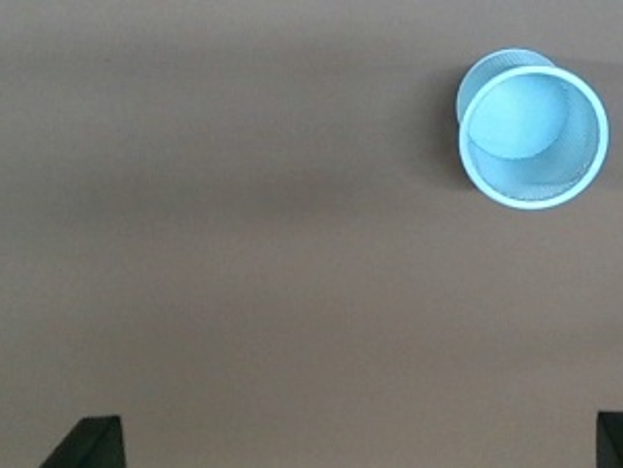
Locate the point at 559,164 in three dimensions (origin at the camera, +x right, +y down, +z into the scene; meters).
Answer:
(0.167, -0.046, 0.522)

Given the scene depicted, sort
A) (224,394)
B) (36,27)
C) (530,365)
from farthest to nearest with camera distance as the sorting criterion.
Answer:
1. (224,394)
2. (530,365)
3. (36,27)

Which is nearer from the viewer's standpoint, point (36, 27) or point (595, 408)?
point (36, 27)

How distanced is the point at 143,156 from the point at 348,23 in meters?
0.182

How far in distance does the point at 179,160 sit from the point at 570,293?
0.311m

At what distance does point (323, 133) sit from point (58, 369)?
29.1 centimetres

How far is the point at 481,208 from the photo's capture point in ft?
1.932

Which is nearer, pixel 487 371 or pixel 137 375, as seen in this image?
pixel 487 371

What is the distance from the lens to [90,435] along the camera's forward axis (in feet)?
0.492

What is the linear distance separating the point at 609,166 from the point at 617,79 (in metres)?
0.065

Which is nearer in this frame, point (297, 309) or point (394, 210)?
point (394, 210)

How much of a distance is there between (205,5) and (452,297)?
283mm

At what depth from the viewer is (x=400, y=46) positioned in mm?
556

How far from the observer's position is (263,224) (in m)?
0.617

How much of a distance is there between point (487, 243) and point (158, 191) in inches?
9.84

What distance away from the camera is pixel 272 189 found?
0.607 meters

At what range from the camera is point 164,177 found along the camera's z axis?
2.018 feet

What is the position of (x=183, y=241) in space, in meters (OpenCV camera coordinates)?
(-0.095, 0.004, 0.631)

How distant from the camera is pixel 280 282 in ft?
2.073

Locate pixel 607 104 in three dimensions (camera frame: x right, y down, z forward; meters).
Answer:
(0.212, -0.092, 0.549)

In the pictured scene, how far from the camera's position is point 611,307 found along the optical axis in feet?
1.973

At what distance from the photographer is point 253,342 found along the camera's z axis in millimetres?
653

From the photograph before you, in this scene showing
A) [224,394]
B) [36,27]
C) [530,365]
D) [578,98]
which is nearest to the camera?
[578,98]
